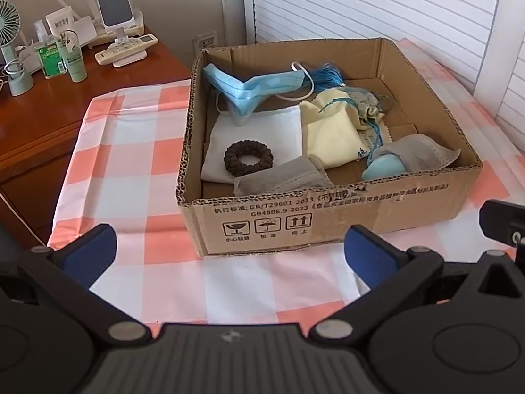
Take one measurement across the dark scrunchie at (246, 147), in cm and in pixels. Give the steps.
Physical span ≈ 4.6 cm
Edges: (224, 163), (270, 150)
Span in the image = √((270 - 224)² + (163 - 150)²) = 48 px
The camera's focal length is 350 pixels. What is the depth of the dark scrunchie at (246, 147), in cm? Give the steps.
Depth = focal length · physical span / span in the image = 350 · 4.6 / 48 = 33.5 cm
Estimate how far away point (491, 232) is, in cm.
12.9
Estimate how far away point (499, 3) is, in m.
0.343
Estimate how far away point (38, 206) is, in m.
0.616
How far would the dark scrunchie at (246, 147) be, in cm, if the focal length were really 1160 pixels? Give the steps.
Depth = focal length · physical span / span in the image = 1160 · 4.6 / 48 = 111.2 cm
